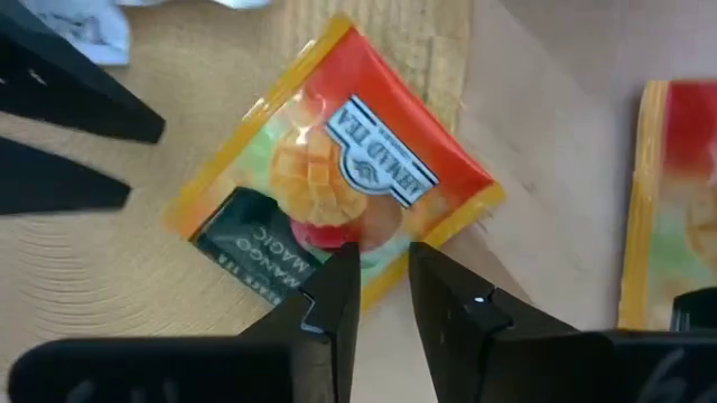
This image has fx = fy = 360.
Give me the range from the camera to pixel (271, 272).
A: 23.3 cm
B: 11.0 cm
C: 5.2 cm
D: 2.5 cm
B
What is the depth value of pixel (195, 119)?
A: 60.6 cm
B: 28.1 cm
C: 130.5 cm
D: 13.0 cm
D
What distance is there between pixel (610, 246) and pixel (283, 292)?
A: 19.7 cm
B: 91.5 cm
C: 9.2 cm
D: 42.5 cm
C
